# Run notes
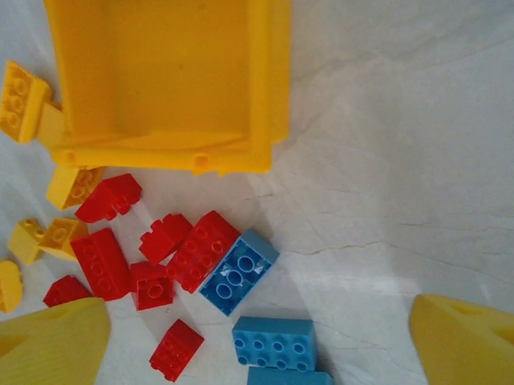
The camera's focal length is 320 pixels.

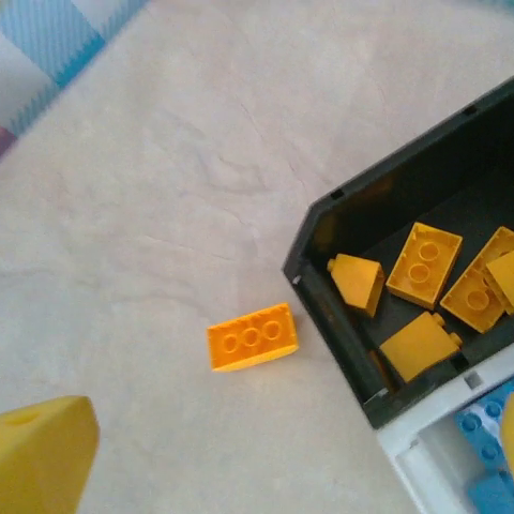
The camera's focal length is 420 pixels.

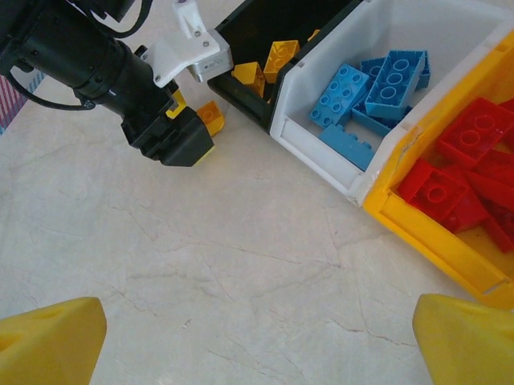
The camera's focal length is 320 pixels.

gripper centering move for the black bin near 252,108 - left 0.004 m, up 0.004 m
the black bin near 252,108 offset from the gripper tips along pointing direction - 0.279 m
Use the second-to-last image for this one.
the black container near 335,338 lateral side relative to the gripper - right
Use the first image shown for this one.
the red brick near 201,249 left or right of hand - left
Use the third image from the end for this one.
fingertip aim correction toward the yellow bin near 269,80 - right 0.005 m, up 0.056 m
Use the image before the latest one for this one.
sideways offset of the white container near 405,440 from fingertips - right 0.056 m
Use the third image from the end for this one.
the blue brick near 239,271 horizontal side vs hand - left
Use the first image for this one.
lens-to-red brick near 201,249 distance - 0.243 m
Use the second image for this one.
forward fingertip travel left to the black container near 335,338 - 0.143 m
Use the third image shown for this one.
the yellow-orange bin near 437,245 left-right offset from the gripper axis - right 0.133 m
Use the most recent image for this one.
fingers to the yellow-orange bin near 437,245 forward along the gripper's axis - 0.122 m
